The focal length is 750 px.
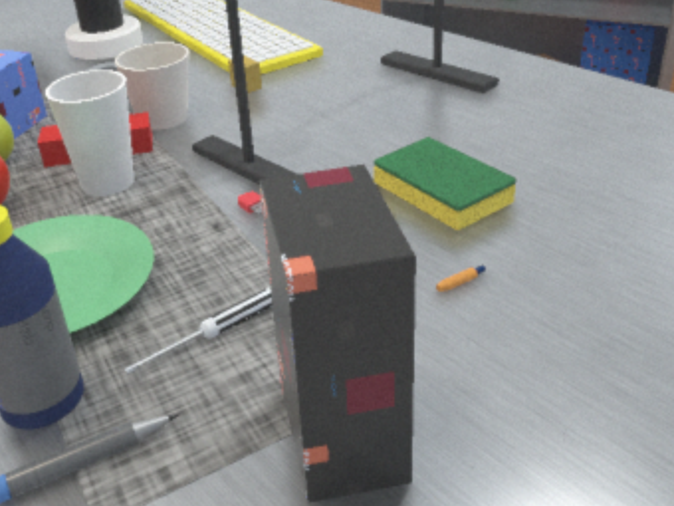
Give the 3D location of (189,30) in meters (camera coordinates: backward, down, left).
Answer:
(-1.091, -0.335, 0.222)

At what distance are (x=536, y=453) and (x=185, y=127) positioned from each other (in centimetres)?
55.2

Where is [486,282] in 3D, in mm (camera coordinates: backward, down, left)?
(-611, 22, -117)

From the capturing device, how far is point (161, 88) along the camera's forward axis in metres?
0.821

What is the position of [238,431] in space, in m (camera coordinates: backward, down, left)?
(-0.494, 0.115, 0.064)

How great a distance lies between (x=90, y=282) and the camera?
619mm

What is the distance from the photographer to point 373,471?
0.446 metres

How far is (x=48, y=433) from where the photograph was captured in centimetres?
49.6

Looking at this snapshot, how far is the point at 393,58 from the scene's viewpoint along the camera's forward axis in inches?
38.26

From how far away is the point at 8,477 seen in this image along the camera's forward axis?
1.472 feet

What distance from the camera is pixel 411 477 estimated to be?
45.7 centimetres

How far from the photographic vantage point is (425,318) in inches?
22.79

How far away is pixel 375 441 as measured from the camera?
43.2 cm
